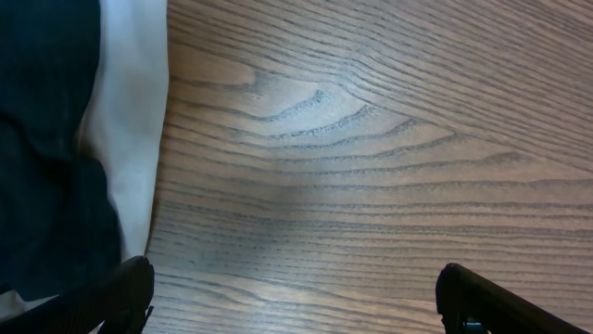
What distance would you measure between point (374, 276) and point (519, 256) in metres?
0.12

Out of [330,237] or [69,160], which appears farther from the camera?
[330,237]

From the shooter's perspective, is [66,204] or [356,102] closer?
[66,204]

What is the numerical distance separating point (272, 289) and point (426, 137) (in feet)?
0.45

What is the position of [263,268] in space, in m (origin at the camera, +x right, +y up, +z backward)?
(-0.021, -0.063, -0.187)

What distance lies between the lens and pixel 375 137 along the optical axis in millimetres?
184

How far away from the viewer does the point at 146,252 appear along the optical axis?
17.2 cm

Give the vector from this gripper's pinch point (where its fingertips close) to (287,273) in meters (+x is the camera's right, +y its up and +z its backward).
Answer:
(-0.005, -0.033, -0.095)

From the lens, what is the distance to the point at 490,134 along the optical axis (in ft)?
0.65

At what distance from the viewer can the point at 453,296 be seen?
0.09 m

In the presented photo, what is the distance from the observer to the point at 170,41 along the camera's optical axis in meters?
0.15

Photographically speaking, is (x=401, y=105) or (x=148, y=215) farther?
(x=401, y=105)

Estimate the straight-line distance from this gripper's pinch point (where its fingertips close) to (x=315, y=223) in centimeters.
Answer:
9.3

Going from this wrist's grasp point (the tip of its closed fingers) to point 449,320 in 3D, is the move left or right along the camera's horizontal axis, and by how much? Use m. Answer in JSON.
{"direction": "right", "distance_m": 0.046}

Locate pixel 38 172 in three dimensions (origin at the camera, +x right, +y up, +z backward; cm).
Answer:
(-10.7, -0.2, -12.3)

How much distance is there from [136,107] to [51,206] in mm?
55

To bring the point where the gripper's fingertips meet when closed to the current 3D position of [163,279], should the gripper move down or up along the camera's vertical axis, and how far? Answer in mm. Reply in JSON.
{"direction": "down", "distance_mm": 32}

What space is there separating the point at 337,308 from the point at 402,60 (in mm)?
164

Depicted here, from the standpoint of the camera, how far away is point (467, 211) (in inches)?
8.12

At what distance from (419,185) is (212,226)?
0.13 metres

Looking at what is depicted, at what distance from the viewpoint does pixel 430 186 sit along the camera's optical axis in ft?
0.65

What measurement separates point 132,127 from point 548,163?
26.4cm

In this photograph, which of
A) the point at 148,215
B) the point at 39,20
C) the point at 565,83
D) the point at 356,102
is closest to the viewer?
the point at 39,20

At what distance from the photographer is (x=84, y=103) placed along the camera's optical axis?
4.92 inches

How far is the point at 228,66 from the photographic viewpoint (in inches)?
6.35

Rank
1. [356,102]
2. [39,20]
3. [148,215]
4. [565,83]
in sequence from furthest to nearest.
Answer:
[565,83], [356,102], [148,215], [39,20]

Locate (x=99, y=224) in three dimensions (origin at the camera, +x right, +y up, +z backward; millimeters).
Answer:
(-95, -27, -143)
